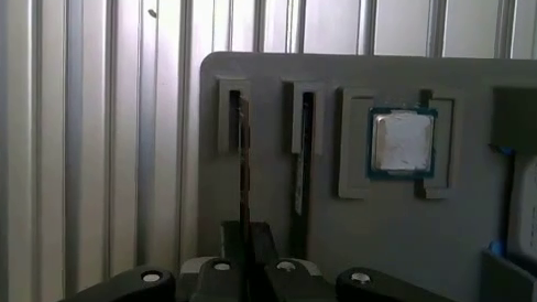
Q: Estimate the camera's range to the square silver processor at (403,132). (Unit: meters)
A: 0.223
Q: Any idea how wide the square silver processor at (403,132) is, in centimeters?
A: 3.2
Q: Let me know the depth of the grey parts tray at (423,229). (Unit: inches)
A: 9.4
